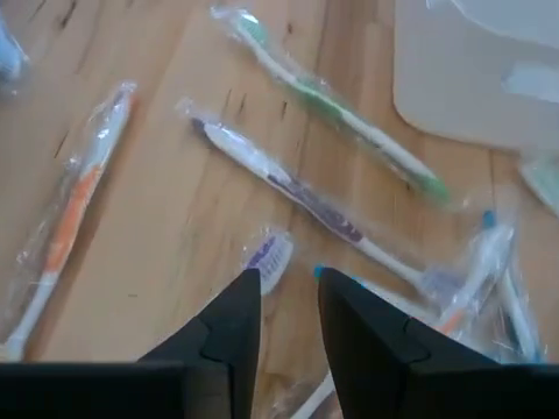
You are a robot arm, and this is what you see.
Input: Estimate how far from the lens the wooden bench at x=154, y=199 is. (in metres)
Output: 0.201 metres.
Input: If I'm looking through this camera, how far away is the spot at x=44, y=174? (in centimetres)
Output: 19.8 centimetres.
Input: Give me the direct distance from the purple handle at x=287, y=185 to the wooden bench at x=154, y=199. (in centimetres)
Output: 7.3 centimetres.
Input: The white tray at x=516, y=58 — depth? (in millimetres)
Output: 186 millimetres.
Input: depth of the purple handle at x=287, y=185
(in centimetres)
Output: 21.4 centimetres.
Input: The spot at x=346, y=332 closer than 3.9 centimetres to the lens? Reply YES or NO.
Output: NO.
